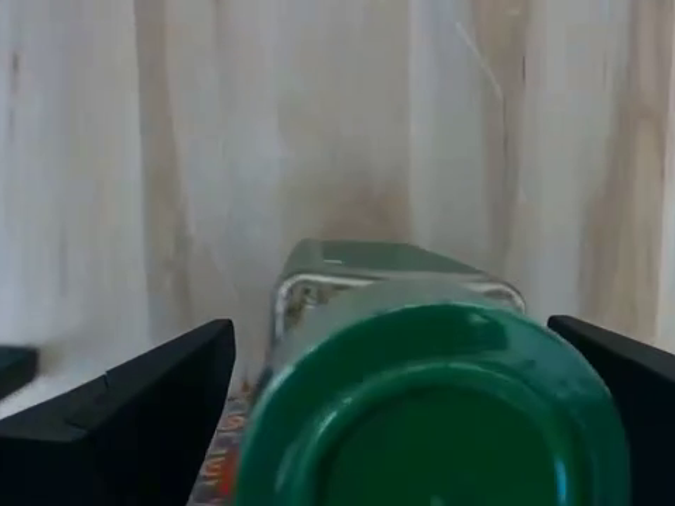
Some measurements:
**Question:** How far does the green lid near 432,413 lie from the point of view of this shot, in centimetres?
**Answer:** 5.5 cm

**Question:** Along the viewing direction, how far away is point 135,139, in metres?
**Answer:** 0.146 m

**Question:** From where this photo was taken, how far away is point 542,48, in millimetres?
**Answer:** 151 mm

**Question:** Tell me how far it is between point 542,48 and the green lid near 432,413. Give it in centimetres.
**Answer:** 14.2 cm

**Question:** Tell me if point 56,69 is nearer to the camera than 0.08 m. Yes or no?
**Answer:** no

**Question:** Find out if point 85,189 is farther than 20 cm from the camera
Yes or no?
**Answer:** no

